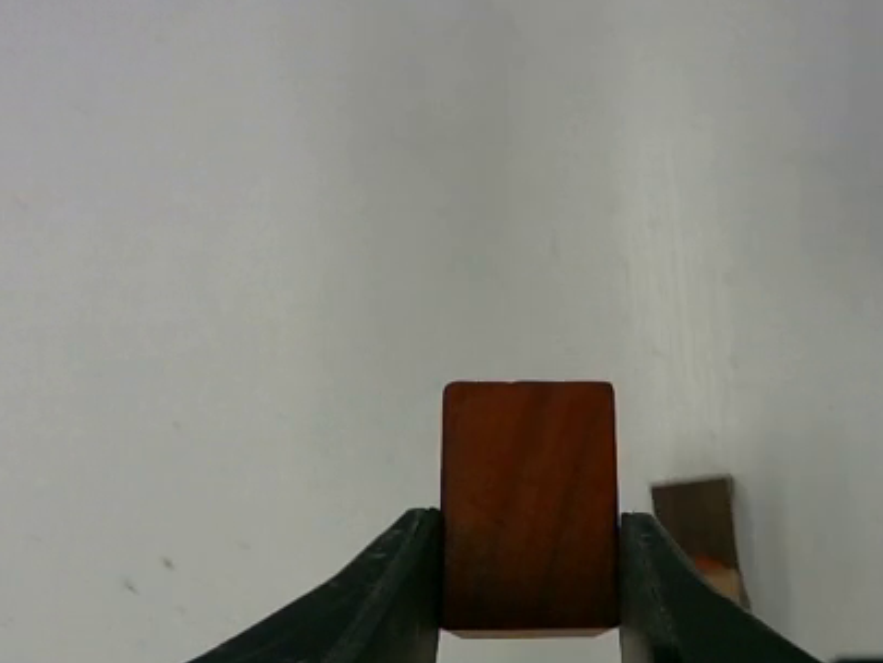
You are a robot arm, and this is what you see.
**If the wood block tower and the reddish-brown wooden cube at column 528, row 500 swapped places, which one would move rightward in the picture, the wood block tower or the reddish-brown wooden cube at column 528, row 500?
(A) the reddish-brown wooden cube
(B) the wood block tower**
(A) the reddish-brown wooden cube

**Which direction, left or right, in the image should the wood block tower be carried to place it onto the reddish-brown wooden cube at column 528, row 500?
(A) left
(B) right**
(A) left

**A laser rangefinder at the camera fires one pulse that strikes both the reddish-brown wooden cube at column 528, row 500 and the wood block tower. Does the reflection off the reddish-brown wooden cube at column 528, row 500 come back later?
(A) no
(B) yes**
(A) no

